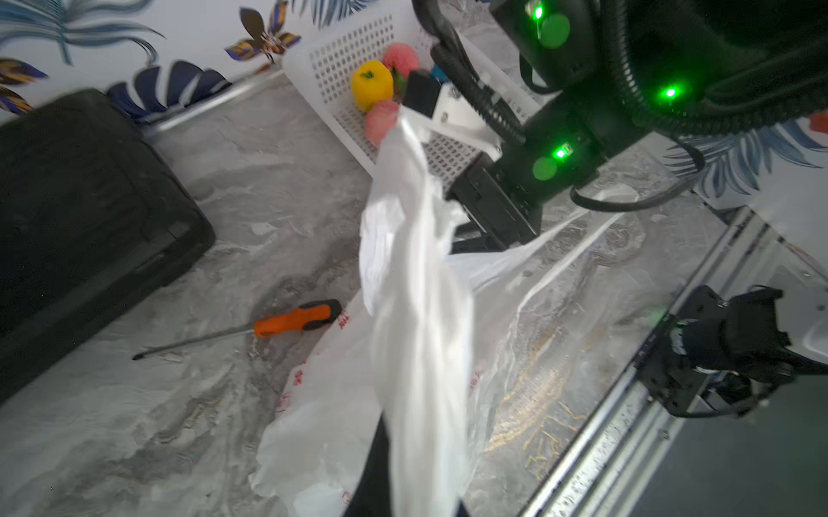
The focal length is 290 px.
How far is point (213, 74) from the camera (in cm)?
48.2
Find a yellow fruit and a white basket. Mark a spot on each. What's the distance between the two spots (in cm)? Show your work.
Yellow fruit: at (372, 84), depth ≈ 45.9 cm
White basket: at (345, 58), depth ≈ 46.9 cm
Gap in the image plane ≈ 6.4 cm
Depth gap = 46.9 - 45.9 = 1.0 cm
Total distance = √(gap in the image plane² + depth gap²) = √(6.4² + 1.0²) = 6.5 cm
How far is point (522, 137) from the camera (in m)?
0.196
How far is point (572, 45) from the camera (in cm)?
15.3
